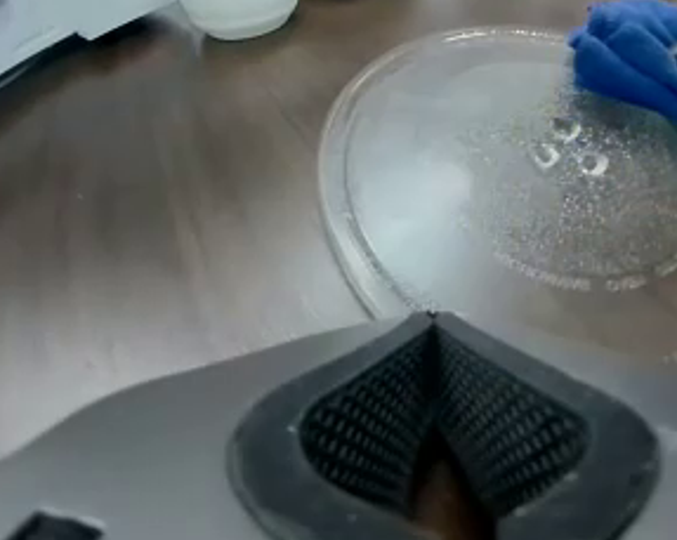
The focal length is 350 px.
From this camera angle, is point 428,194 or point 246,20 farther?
point 246,20

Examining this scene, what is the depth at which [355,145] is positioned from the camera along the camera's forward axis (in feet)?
0.560

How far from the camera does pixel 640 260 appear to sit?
0.400 feet

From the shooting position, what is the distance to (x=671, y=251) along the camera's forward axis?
0.394ft

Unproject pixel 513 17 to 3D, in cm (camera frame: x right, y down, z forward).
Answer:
(15.6, -22.5, 24.1)

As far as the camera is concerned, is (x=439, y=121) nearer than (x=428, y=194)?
No

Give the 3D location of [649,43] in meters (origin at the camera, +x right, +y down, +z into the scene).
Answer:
(0.171, -0.114, 0.119)

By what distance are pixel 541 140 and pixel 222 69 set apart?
0.219 metres

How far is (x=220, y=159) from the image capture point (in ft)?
0.599

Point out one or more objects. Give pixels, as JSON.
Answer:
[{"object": "round glass turntable plate", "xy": [555, 185]}]

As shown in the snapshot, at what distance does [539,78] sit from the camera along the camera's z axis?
0.182 meters

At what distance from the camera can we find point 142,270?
156 millimetres

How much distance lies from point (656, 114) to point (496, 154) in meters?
0.129

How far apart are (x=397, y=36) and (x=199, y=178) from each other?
0.183 meters

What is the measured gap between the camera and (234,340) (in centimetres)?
13.8

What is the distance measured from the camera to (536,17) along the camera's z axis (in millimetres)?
240

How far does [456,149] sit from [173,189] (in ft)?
0.470
